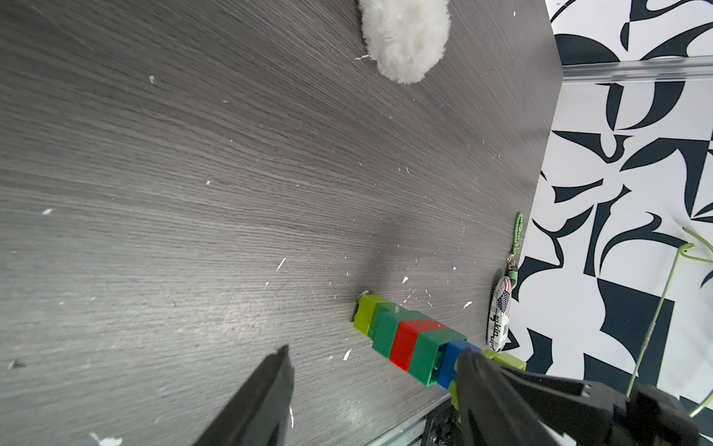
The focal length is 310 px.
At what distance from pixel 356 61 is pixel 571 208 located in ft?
2.479

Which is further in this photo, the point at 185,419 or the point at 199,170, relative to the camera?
the point at 185,419

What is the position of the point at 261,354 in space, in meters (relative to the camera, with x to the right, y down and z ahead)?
(-0.072, 0.093, 0.248)

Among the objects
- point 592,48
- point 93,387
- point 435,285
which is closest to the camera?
point 93,387

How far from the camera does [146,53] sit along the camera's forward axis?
153mm

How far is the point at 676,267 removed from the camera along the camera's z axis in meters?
0.637

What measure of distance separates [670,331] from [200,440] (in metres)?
0.902

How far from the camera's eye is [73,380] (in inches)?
6.58

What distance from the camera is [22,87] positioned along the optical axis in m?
0.128

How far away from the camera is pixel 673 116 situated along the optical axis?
26.00 inches

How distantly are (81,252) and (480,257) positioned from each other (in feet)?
1.766

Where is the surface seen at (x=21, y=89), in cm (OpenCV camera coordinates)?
(-13.6, -5.1, 12.8)

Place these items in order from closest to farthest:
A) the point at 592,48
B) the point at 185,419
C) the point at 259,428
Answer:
the point at 259,428 → the point at 185,419 → the point at 592,48

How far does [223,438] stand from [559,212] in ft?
2.954

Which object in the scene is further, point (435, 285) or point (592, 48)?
point (592, 48)

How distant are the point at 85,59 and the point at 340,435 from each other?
0.367m

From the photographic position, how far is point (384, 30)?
0.221 meters

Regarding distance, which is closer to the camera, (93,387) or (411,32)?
(93,387)

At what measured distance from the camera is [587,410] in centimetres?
16.0

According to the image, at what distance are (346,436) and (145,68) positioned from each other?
36.8 centimetres

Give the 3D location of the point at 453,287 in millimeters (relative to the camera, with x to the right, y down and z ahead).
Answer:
(156, 93, 495)

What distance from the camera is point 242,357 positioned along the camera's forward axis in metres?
0.236

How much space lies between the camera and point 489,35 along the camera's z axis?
0.412m
